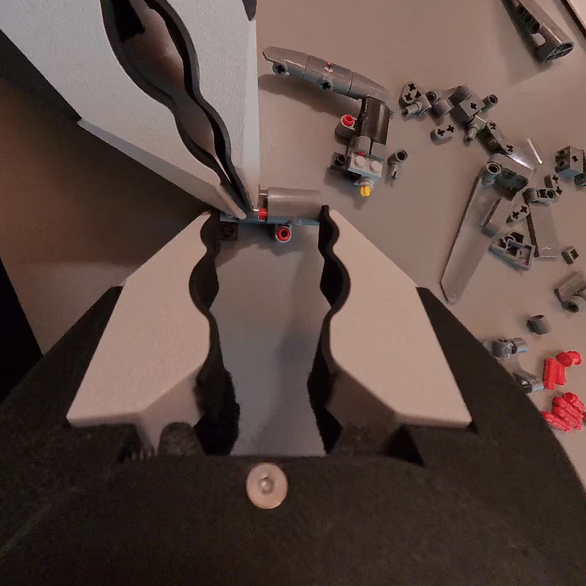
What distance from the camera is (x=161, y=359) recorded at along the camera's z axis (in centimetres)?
7.3

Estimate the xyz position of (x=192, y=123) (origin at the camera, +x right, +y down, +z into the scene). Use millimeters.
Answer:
(-48, -81, 151)

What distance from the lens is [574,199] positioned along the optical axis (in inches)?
8.62

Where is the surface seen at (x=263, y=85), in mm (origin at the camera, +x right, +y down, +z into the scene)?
(-16, -107, 163)

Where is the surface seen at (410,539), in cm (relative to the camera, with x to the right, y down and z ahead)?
(1.5, 3.1, 5.1)

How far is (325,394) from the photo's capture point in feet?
0.269

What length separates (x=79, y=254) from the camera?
0.133 m

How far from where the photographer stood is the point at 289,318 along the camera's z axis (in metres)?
0.158

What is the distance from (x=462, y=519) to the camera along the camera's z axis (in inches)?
2.08

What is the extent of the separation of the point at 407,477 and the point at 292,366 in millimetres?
102

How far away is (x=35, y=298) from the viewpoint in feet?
0.419

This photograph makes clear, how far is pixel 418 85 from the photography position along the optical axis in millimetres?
188

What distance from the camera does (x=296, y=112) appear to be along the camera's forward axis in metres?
0.168
